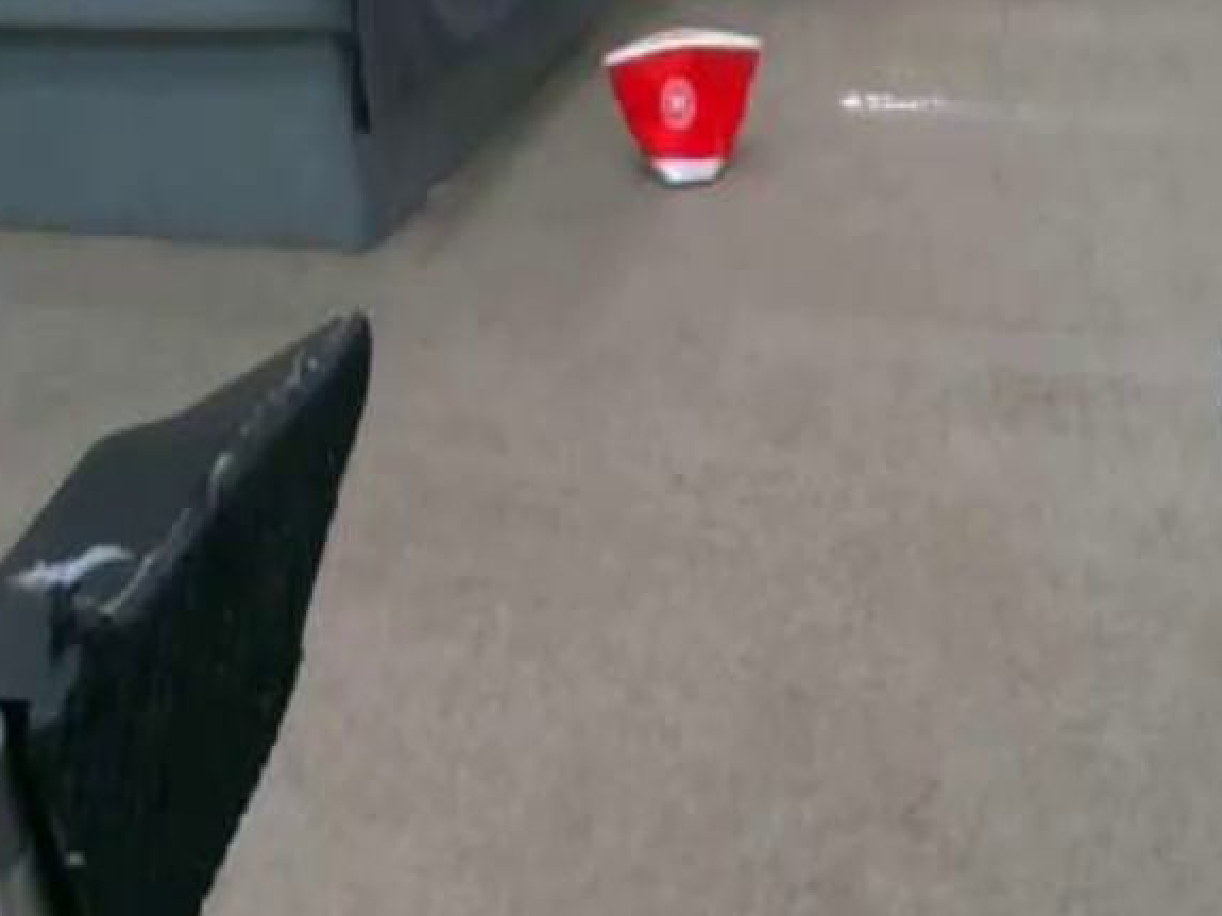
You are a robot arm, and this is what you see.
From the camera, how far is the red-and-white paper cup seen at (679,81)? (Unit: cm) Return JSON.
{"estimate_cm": 99.5}
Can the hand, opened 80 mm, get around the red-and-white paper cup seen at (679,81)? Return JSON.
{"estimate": false}
